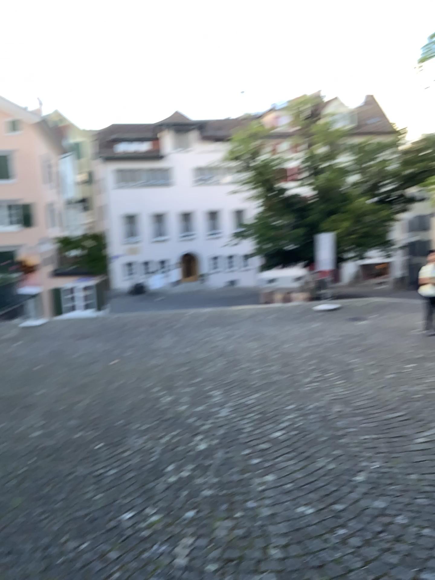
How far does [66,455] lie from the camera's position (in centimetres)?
365

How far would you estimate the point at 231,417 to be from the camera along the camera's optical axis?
4.35m

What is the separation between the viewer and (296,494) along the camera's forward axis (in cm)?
277

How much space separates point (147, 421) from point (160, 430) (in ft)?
1.02

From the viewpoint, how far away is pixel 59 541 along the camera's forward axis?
2455mm

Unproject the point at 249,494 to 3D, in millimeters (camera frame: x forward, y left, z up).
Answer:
(2803, -189, -1215)

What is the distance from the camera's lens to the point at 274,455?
337cm

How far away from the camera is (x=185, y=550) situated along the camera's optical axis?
2.27 m

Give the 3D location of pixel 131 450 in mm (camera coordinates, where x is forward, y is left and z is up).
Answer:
(3648, 640, -1257)

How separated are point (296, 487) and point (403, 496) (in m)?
0.59

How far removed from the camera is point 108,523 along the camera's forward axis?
260 centimetres

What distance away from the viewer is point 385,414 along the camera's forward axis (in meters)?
4.12

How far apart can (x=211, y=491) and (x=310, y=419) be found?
59.7 inches

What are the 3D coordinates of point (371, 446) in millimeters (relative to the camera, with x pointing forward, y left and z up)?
(3434, -1097, -1151)

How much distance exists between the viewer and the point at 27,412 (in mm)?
4898
